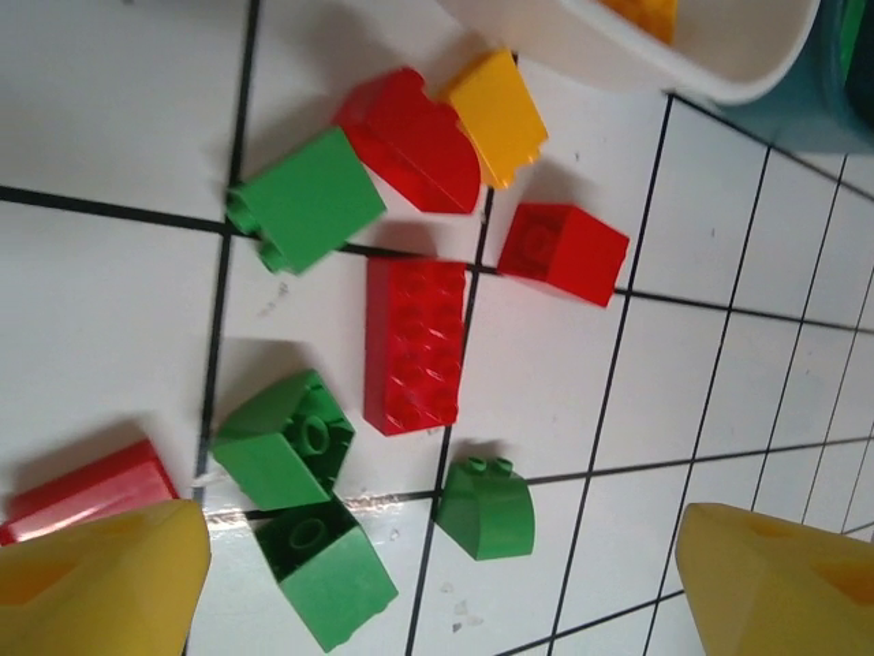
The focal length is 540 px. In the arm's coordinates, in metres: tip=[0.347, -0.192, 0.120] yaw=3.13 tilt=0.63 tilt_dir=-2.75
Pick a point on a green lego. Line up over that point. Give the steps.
Green lego: pixel (307, 204)
Going straight down, the gripper lands at: (258, 369)
Error right in the picture ≈ 0.014 m
Error up in the picture ≈ 0.054 m
Picture right, in the arm's axes = (cos(yaw), sin(yaw)) = (cos(3.13), sin(3.13)) = (-1.000, 0.012)
Picture up, in the arm's axes = (-sin(yaw), cos(yaw)) = (-0.012, -1.000)
Move = error right · picture right + error up · picture up = 0.014 · (-1.000, 0.012) + 0.054 · (-0.012, -1.000) = (-0.015, -0.054) m
Target = tip + move = (0.347, -0.192) + (-0.015, -0.054) = (0.332, -0.246) m
Length of the move = √((-0.015)² + (-0.054)²) = 0.056 m
Lined up to begin with (within 0.02 m)? 0.056 ≥ 0.02, so no
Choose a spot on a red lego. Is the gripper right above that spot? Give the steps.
Red lego: pixel (414, 294)
Going straight down, the gripper lands at: (258, 369)
Error right in the picture ≈ 0.050 m
Error up in the picture ≈ 0.024 m
Picture right, in the arm's axes = (cos(yaw), sin(yaw)) = (cos(3.13), sin(3.13)) = (-1.000, 0.012)
Picture up, in the arm's axes = (-sin(yaw), cos(yaw)) = (-0.012, -1.000)
Move = error right · picture right + error up · picture up = 0.050 · (-1.000, 0.012) + 0.024 · (-0.012, -1.000) = (-0.050, -0.023) m
Target = tip + move = (0.347, -0.192) + (-0.050, -0.023) = (0.297, -0.215) m
Length of the move = √((-0.050)² + (-0.023)²) = 0.055 m
Lined up (within 0.02 m)? 0.055 ≥ 0.02, so no
